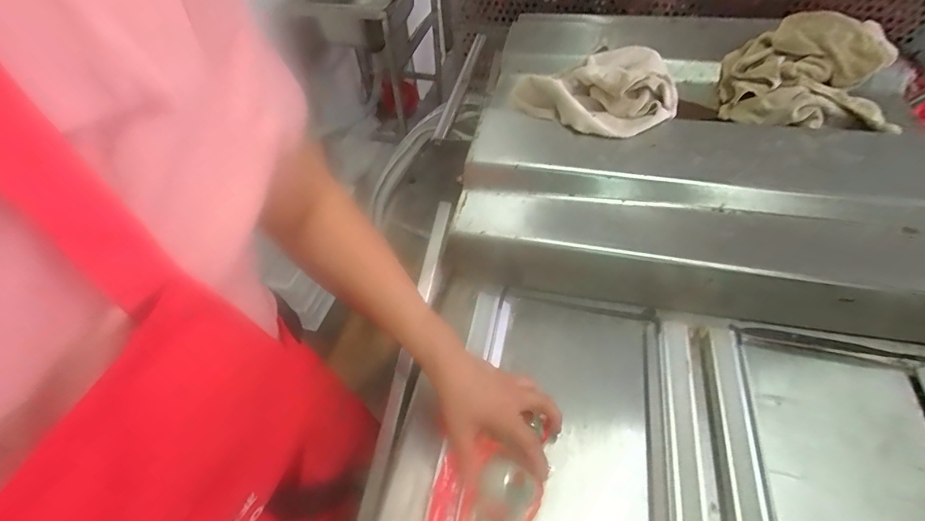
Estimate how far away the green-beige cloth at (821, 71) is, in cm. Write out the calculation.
Edge pixels: (717, 116), (902, 128)
Physical span ≈ 28.0 cm
Span in pixels = √((902 - 717)² + (128 - 116)²) = 185 px
Focal length ≈ 430 px
Distance = focal length · physical span / span in pixels = 430 · 28.0 / 185 = 65.1 cm
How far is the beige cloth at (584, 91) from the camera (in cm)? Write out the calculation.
Edge pixels: (515, 107), (664, 61)
Physical span ≈ 24.8 cm
Span in pixels = √((664 - 515)² + (107 - 61)²) = 156 px
Distance = focal length · physical span / span in pixels = 430 · 24.8 / 156 = 68.4 cm
